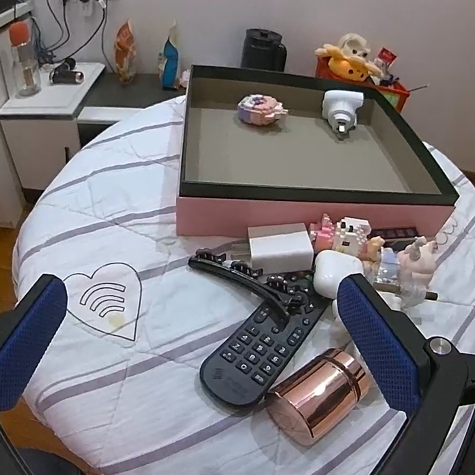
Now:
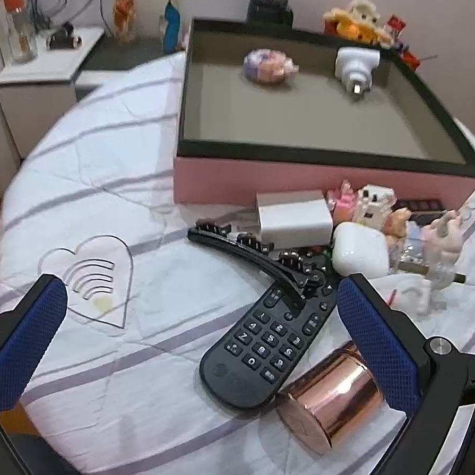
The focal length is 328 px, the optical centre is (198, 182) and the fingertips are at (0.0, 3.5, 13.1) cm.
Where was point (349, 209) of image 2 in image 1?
[329, 239]
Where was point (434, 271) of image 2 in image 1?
[405, 291]
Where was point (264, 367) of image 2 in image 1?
[254, 372]
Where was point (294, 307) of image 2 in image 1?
[280, 322]
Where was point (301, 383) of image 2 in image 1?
[286, 384]
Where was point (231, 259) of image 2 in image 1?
[225, 283]
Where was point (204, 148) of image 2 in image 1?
[203, 189]
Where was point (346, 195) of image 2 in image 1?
[326, 226]
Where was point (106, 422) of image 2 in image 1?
[118, 421]
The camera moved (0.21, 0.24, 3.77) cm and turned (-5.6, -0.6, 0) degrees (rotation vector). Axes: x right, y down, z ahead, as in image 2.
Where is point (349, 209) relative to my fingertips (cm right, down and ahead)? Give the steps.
Match in image 1: (329, 239)
Lens distortion: too large to triangulate
Depth by eye: about 21.6 cm
Right of the camera: about 10.8 cm
Down from the camera: about 2.0 cm
From the fingertips = (right, down, depth) - fingertips = (10.8, 2.0, 21.6) - (0.0, 3.5, 13.1) = (10.8, -1.5, 8.5) cm
Between the fingers? no
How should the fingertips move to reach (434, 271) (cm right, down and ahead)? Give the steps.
Match in image 1: (405, 291)
Lens distortion: too large to triangulate
Depth by eye: about 18.1 cm
Right of the camera: about 16.7 cm
Down from the camera: about 6.4 cm
From the fingertips = (right, down, depth) - fingertips = (16.7, 6.4, 18.1) - (0.0, 3.5, 13.1) = (16.7, 2.9, 5.0) cm
Between the fingers? no
